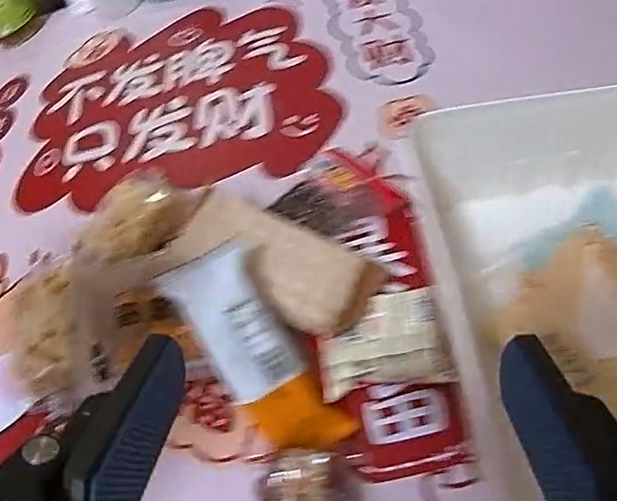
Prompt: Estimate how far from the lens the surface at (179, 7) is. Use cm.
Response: 60.0 cm.

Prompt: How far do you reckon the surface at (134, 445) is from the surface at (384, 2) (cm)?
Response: About 54.8 cm apart.

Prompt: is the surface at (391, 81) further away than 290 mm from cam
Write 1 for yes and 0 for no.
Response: 1

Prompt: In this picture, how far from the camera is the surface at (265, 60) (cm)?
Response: Close to 50.0 cm.

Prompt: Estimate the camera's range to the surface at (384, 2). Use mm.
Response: Approximately 532 mm.

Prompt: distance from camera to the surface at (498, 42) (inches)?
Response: 18.2 in or so.

